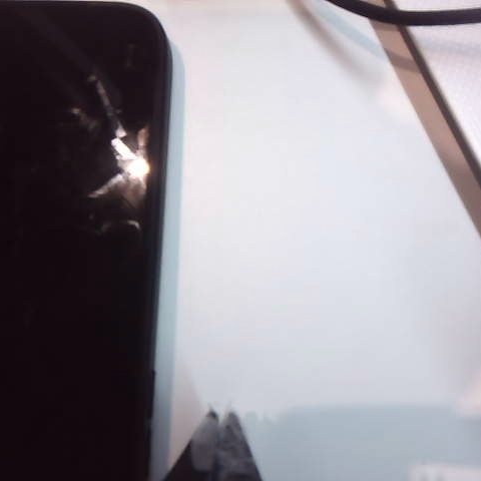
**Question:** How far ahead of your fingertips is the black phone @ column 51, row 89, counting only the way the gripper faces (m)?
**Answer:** 0.062

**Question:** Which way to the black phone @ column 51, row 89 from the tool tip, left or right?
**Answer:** left

